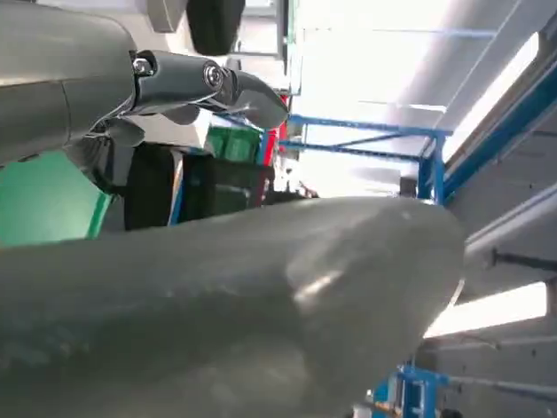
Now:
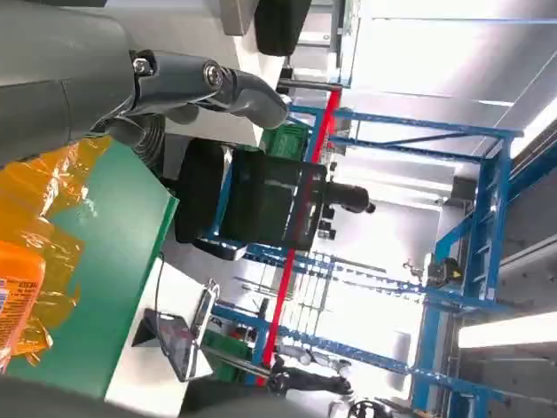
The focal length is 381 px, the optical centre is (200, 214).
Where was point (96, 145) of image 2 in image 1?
hidden
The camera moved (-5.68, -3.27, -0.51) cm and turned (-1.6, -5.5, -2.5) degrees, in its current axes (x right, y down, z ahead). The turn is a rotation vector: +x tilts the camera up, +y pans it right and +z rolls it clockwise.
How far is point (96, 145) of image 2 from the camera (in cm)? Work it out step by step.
Match in image 1: hidden, so can't triangulate
Depth ≈ 50.3 cm
